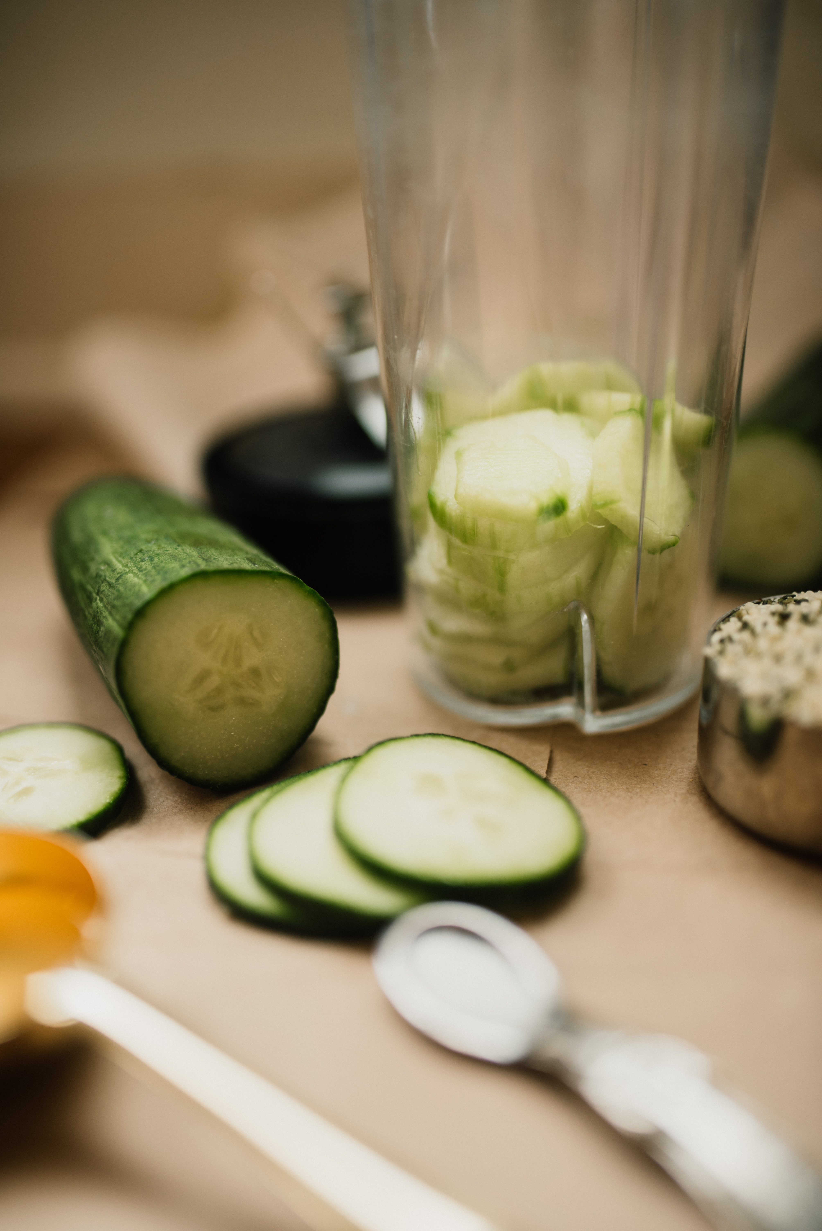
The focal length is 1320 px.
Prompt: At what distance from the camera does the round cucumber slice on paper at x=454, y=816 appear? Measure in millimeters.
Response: 240 mm

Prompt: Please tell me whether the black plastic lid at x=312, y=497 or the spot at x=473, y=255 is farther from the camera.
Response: The black plastic lid at x=312, y=497

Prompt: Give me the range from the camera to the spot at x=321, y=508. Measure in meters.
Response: 0.35 m

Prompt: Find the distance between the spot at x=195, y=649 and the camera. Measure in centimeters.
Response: 26 cm

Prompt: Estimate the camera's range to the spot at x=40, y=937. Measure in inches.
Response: 9 in

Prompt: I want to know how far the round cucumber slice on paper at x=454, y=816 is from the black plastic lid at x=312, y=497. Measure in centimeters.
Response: 13 cm

